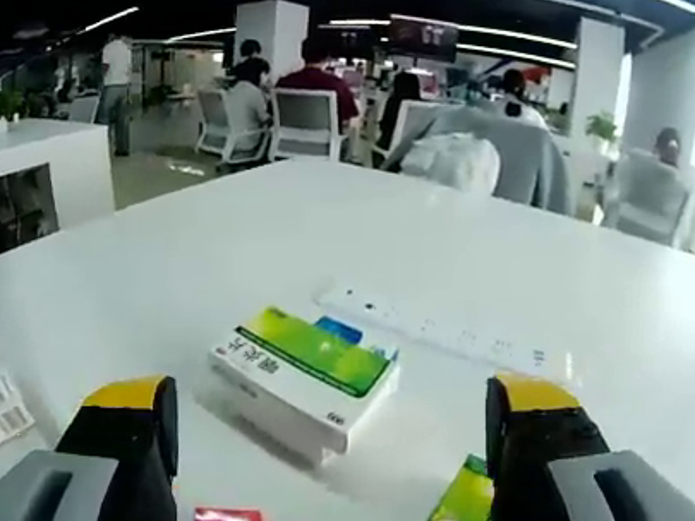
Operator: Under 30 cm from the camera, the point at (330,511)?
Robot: Yes.
